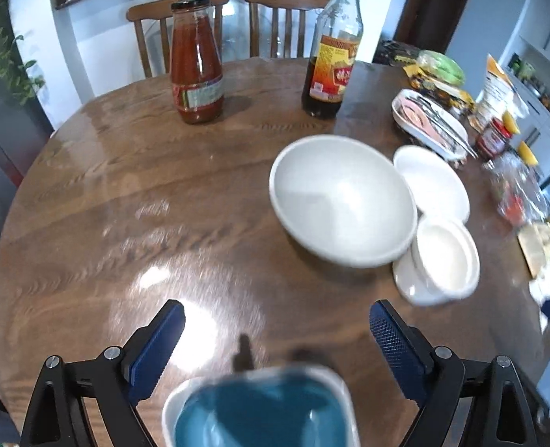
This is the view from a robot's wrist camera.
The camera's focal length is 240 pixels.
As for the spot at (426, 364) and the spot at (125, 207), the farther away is the spot at (125, 207).
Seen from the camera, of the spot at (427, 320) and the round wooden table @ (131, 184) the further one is the round wooden table @ (131, 184).
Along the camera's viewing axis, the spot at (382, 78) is 48 cm out.
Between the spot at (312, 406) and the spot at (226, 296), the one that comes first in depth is the spot at (312, 406).
